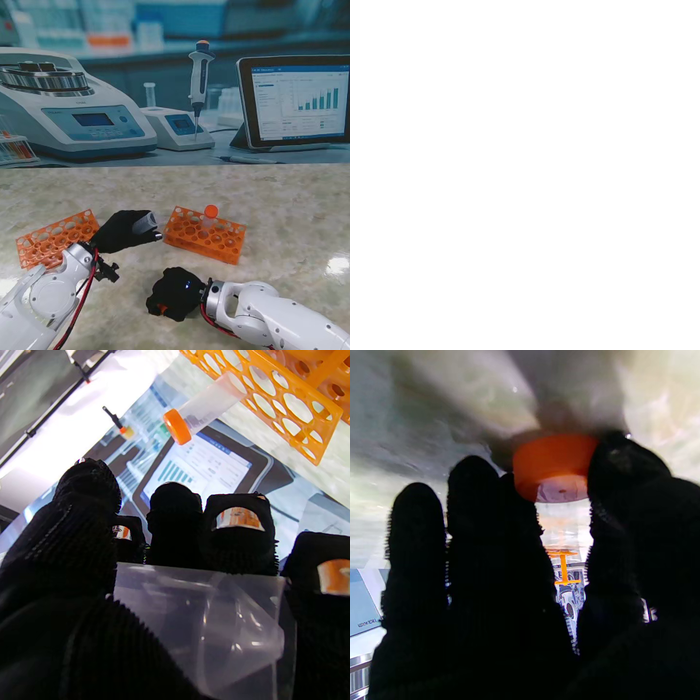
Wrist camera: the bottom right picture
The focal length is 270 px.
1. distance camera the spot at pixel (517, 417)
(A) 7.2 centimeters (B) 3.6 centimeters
A
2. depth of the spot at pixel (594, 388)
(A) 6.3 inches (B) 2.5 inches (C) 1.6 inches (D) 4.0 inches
B
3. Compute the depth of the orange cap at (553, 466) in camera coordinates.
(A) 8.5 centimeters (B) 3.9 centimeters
A
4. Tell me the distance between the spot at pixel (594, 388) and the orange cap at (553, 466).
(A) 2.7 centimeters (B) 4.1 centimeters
A
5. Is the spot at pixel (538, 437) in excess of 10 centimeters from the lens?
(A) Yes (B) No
B
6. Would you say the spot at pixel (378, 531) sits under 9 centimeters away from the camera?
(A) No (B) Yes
A
